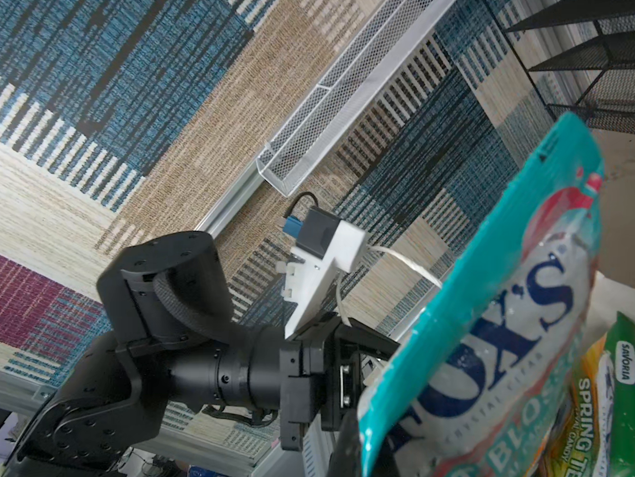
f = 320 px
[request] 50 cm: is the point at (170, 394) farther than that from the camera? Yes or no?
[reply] no
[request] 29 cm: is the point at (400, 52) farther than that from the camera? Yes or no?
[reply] yes
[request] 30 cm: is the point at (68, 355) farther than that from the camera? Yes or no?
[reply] yes
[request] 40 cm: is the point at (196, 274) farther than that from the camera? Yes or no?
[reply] no
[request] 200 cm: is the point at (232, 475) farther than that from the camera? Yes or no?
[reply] no
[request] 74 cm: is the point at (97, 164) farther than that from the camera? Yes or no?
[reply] no
